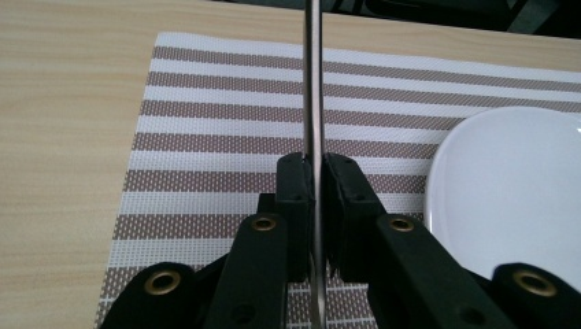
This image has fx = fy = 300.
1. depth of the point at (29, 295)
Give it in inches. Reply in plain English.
Maybe 4.3 inches.
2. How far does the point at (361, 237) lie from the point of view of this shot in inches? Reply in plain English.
Estimated at 3.2 inches.
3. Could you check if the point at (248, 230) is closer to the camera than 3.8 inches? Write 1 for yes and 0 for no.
1
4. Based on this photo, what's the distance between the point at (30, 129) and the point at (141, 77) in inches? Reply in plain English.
Approximately 2.4 inches.
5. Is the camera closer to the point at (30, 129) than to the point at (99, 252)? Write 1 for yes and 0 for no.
0
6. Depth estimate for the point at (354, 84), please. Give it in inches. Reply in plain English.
The depth is 7.8 inches.
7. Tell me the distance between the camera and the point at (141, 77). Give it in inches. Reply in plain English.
6.8 inches, roughly.
